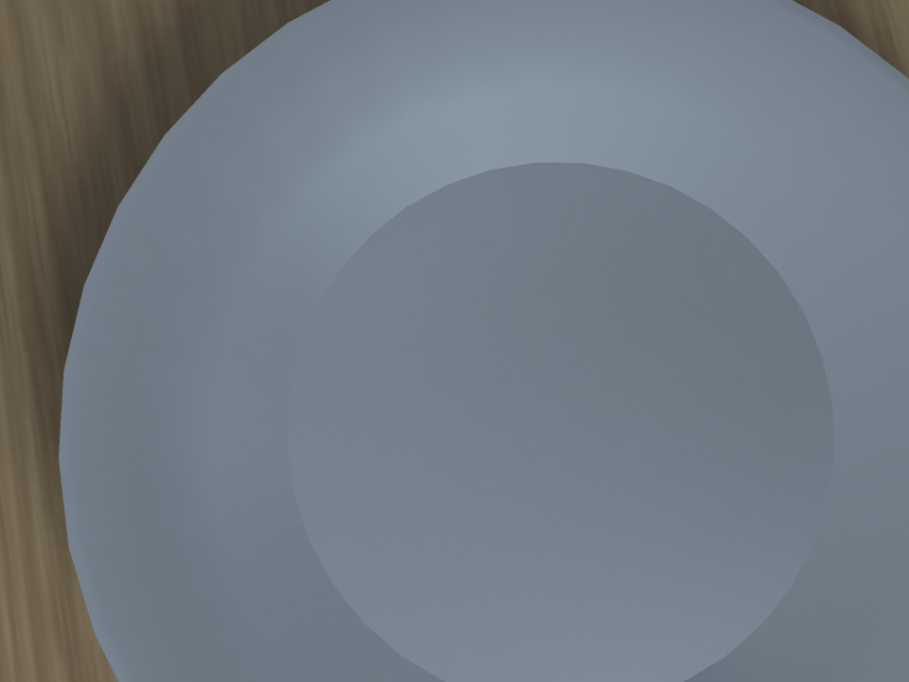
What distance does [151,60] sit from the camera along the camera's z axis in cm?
31.8

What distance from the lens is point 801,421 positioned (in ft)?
0.978

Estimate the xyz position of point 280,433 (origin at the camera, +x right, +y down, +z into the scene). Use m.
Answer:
(-0.043, 0.023, 0.297)

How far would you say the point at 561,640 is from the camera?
0.289 m

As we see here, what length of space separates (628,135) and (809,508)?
103 mm

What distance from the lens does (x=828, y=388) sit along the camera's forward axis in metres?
0.299

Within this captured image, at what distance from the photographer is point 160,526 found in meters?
0.282

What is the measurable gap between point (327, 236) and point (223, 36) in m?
0.063

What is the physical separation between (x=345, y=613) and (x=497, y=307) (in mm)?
83

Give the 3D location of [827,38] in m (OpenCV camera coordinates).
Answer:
(0.091, -0.074, 0.295)

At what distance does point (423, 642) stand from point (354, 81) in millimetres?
138

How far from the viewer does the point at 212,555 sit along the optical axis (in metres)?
0.285

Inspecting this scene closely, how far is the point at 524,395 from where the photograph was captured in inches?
11.77

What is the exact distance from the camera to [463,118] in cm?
30.6

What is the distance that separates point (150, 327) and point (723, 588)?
0.151 meters

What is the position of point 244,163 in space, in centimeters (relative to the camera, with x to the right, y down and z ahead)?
(-5.1, -4.3, 29.6)

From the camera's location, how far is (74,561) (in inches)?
10.78

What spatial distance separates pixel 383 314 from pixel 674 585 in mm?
97
